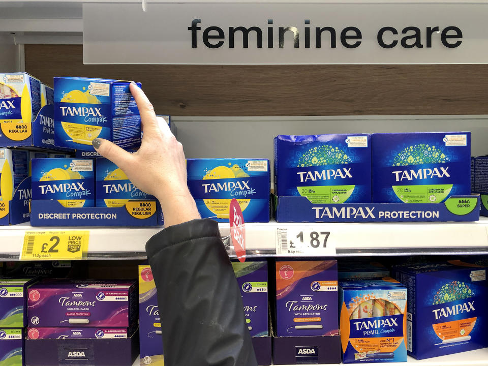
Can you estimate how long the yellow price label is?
The maximum extent of the yellow price label is roughly 8.8 centimeters.

